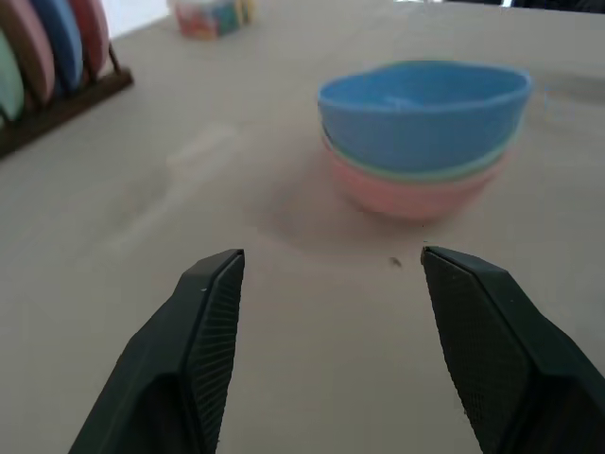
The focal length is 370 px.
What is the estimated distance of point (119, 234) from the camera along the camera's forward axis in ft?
1.011

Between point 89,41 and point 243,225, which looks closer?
point 243,225

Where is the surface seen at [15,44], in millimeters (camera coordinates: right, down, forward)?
(-308, -199, 400)

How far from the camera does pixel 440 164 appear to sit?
0.216 m

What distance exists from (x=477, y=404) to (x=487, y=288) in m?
0.022

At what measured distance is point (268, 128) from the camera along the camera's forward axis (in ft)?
1.316

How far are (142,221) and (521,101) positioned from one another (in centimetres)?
29.0

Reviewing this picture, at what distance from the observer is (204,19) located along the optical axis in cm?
60.9

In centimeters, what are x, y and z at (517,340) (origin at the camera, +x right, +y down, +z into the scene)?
(3.5, 1.8, 6.1)

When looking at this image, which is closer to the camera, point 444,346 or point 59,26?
point 444,346

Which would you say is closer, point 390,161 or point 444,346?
point 444,346

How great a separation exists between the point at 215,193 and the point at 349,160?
140 mm

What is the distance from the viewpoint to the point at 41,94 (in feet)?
1.452

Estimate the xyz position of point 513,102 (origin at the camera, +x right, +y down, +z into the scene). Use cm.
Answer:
(11.9, -7.1, 20.7)

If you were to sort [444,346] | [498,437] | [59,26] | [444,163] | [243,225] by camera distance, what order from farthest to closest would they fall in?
[59,26] → [243,225] → [444,163] → [444,346] → [498,437]

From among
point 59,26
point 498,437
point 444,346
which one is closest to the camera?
point 498,437

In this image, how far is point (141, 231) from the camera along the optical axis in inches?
12.09

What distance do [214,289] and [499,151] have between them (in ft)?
0.711

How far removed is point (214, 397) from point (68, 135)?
473mm

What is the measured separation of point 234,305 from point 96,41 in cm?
50.6

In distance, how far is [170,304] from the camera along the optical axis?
0.228ft

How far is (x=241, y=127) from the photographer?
41.0 centimetres

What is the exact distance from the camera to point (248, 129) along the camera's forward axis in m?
0.405
